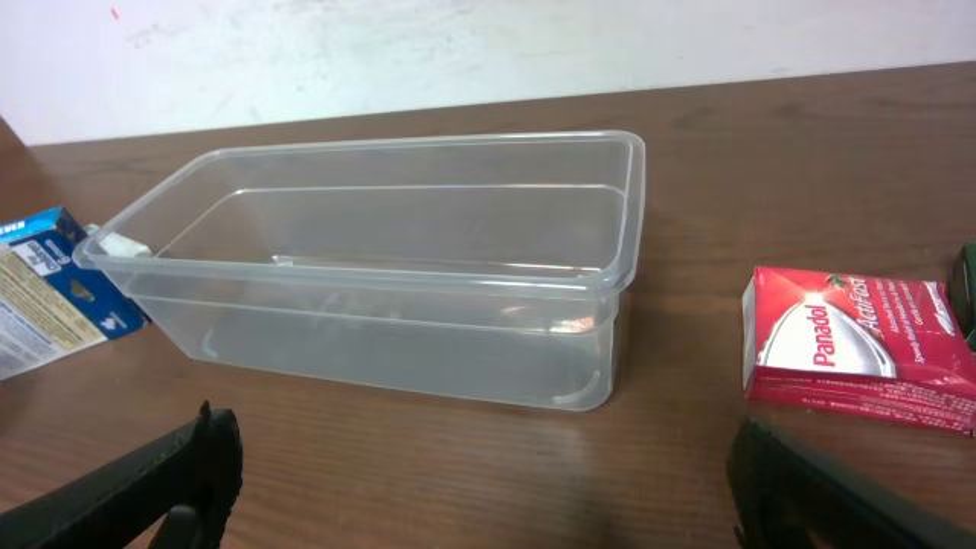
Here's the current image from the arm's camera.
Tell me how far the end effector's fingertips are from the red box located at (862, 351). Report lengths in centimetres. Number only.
20.7

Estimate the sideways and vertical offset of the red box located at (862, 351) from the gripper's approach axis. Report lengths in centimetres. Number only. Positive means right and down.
16.6, 5.0

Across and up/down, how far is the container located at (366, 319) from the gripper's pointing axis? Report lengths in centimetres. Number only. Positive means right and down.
-5.6, 4.7

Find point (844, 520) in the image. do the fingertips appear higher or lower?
higher

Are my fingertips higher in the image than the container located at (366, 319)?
no

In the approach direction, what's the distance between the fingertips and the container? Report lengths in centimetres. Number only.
13.2

